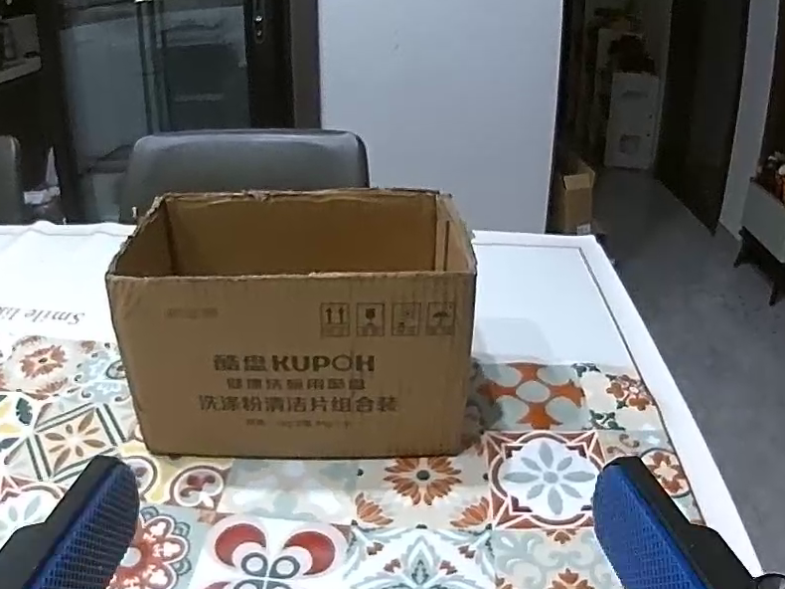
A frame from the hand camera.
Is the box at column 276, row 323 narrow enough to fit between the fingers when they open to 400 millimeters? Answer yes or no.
yes
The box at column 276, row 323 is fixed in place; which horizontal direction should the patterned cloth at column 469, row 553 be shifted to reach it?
left
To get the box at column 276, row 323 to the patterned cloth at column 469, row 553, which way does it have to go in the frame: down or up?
down
